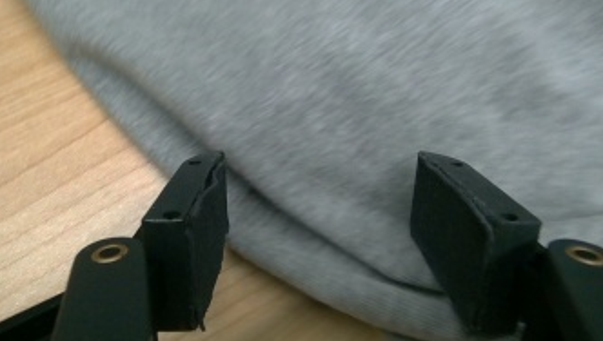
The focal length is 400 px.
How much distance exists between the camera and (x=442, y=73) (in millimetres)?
111

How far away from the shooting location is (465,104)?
11.0 centimetres

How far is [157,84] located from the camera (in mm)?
104

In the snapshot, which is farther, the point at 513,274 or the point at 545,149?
the point at 545,149

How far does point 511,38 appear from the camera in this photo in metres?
0.121

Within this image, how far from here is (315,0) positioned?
4.66 inches

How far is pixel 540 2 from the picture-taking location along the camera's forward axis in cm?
13.3

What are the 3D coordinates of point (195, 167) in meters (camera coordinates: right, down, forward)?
(-0.023, -0.001, 0.085)

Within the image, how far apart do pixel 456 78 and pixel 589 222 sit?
0.049 meters

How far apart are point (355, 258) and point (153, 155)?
0.196 ft

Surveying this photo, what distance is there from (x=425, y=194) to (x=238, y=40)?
0.066 m

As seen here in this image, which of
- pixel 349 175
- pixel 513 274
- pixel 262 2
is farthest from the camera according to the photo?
pixel 262 2

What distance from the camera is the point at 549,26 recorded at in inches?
4.99

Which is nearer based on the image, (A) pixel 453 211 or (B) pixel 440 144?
(A) pixel 453 211

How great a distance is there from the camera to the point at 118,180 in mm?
118

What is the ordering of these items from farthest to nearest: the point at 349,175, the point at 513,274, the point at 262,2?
the point at 262,2, the point at 349,175, the point at 513,274

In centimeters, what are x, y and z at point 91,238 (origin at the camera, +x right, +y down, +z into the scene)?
(-6.0, 1.9, 11.0)

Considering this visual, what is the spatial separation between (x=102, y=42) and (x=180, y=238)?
2.89 inches

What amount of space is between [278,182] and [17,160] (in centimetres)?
8.6

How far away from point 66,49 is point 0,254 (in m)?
0.065

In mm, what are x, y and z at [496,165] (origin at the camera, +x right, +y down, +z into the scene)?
(51, -1, 105)

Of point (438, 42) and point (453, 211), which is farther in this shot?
point (438, 42)

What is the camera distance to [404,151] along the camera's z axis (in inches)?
3.94
